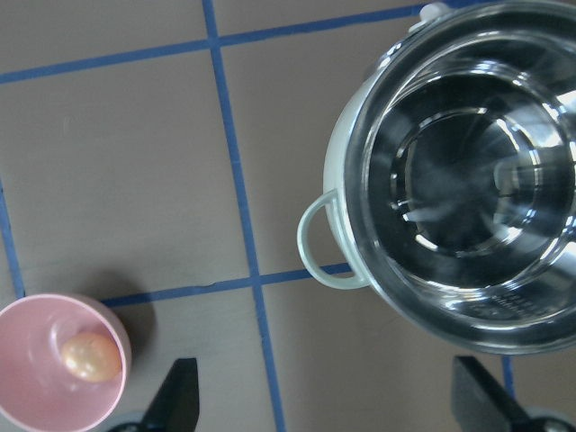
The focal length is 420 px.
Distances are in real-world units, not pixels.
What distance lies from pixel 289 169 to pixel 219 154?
7.1 centimetres

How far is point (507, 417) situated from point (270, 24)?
1.259ft

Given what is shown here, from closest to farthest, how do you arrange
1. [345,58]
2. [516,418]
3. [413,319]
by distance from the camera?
[516,418] < [413,319] < [345,58]

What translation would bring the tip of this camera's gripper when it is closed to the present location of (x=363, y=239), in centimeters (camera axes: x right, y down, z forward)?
(3.7, -4.2, 12.4)

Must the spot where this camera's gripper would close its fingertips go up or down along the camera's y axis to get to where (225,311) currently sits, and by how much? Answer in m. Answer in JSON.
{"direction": "down", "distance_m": 0.040}

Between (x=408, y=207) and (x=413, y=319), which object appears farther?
(x=408, y=207)

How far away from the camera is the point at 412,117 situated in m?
0.360

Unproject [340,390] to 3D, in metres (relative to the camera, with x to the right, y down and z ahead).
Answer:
(0.050, 0.181, 0.431)

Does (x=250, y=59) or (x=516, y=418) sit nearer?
(x=516, y=418)

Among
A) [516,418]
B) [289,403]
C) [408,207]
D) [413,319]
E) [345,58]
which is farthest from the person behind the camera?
[289,403]

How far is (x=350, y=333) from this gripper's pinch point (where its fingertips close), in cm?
27.7

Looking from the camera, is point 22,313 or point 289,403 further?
point 289,403

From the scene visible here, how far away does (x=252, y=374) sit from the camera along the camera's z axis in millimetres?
430

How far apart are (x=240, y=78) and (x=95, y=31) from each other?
0.486 feet

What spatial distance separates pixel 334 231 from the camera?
1.028ft

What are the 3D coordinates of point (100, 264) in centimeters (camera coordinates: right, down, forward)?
(-19.4, 5.0, 42.2)

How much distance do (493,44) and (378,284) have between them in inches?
7.68

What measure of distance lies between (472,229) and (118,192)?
13.44 inches

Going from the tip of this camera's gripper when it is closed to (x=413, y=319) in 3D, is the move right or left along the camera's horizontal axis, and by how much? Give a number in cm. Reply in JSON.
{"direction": "right", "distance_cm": 7.3}

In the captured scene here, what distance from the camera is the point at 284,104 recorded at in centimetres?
40.7

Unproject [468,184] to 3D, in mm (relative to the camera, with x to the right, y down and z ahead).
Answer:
(158, -28, 373)

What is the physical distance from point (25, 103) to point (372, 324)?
0.411 metres

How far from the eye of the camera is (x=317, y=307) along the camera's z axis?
1.391 feet

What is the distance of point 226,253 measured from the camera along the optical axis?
1.378ft

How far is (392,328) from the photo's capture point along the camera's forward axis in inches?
16.72

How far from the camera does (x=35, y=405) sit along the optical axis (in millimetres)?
397

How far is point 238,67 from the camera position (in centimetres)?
40.5
